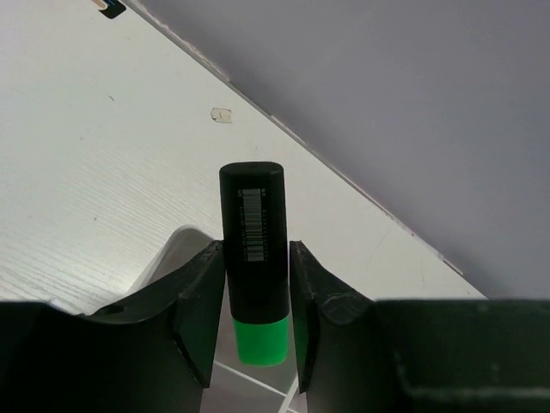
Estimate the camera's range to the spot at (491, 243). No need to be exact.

Somewhere near 557 millimetres.

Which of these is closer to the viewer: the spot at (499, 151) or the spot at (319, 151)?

The spot at (499, 151) is nearer.

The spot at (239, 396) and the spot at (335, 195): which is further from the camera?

The spot at (335, 195) sits farther back.

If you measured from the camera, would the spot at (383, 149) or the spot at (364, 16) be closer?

It's the spot at (364, 16).

